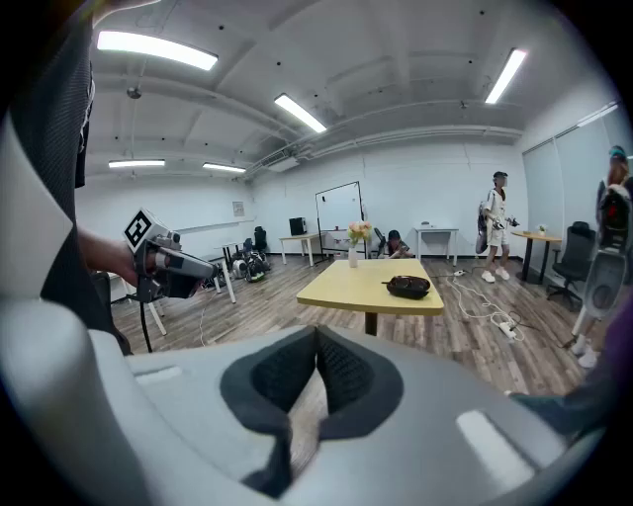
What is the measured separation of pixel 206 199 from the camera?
4087mm

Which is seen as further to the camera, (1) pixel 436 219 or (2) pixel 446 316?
(1) pixel 436 219

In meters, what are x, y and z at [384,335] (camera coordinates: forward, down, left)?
(1.236, 0.776, -0.631)

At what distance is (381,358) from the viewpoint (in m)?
0.060

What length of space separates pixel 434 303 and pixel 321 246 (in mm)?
3560

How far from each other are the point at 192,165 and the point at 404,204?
5950 mm

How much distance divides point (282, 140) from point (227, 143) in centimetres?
152.7

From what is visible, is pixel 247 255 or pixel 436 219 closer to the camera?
pixel 436 219

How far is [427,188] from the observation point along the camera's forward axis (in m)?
2.752

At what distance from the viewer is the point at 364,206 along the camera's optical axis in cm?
360.3

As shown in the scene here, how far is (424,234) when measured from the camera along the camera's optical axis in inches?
119.44

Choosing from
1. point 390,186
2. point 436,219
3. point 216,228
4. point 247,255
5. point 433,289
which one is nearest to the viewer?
point 433,289

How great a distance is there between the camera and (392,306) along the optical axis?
1.610ft

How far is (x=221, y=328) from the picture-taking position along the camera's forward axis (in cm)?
152.9

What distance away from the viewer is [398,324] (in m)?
1.330

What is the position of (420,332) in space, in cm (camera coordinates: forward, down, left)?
(114.6, 74.9, -97.9)

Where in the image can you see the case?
(407, 288)

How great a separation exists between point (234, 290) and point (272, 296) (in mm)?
979
